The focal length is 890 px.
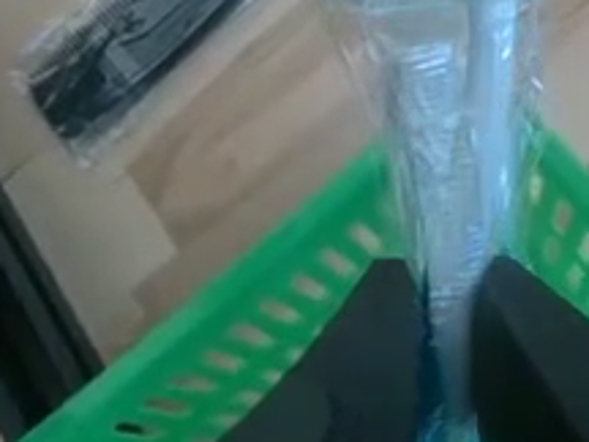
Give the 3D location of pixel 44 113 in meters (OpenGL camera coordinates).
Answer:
(-0.063, 0.028, -0.228)

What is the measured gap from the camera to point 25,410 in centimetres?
20.7

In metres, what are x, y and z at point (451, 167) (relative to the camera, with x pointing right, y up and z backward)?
(0.018, 0.006, -0.098)

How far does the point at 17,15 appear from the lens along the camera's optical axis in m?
0.23

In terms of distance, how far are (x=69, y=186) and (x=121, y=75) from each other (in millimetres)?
30

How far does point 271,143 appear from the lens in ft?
0.68

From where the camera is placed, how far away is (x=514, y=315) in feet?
0.28

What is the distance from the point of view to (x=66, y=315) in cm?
21.5

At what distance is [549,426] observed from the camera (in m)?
0.07

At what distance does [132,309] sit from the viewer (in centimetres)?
21.5

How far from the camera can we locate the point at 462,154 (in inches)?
3.84

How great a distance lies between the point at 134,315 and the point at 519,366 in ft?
0.49

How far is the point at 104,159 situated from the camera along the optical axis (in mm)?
222

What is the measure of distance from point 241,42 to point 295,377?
0.15 meters

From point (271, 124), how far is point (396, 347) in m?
0.13

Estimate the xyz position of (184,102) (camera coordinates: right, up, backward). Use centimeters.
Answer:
(-2.6, 2.9, -21.6)

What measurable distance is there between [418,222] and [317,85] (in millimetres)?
110
